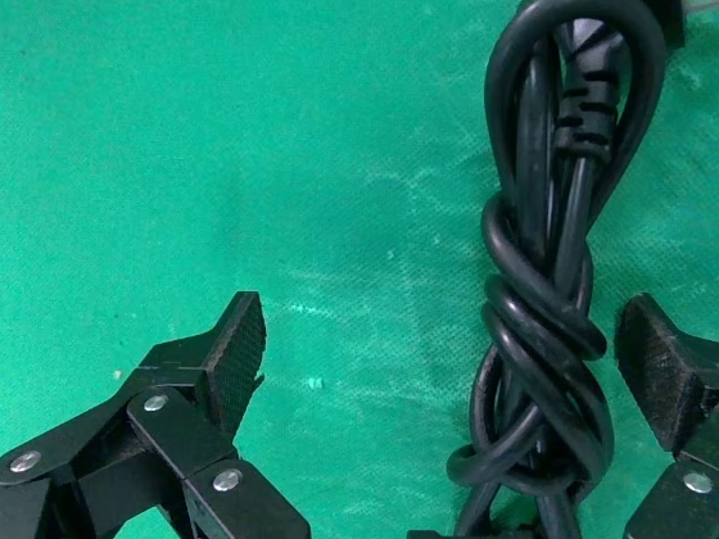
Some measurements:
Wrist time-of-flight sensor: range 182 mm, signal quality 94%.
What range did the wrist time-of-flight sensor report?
The wrist time-of-flight sensor reported a range of 182 mm.
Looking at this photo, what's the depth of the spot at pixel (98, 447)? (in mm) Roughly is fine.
Maybe 103 millimeters.
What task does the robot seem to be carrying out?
Picking up a bundled cable
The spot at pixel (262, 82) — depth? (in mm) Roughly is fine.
Looks like 170 millimeters.
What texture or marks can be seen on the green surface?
It has a fine, dimpled, fabric-like texture with some pale scuffs and creases.
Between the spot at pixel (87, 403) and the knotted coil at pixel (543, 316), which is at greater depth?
The farther one is the spot at pixel (87, 403).
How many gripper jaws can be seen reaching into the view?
Two jaws
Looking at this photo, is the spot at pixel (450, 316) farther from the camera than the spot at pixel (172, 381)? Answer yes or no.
Yes.
